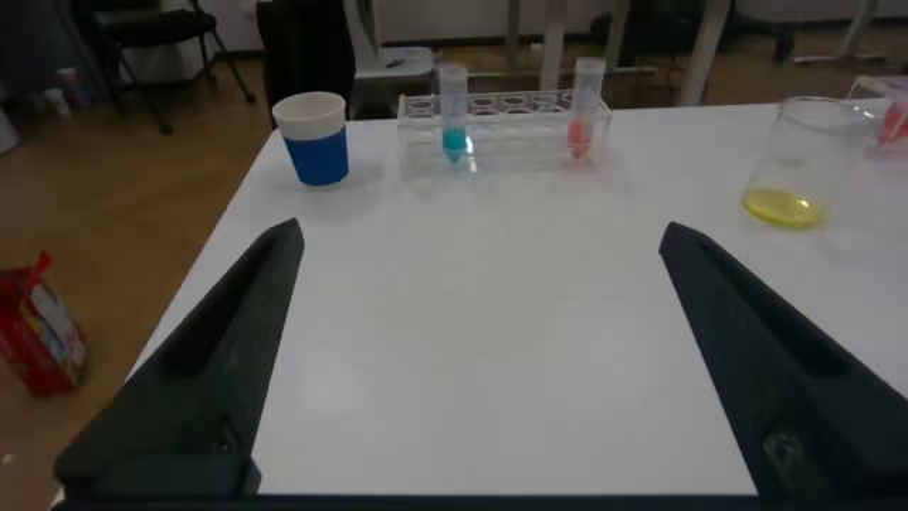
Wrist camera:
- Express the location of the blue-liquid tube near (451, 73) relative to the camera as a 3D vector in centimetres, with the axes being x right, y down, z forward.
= 0.6, -19.0, 48.2
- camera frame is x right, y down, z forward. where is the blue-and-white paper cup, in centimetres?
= -15.7, -15.9, 51.5
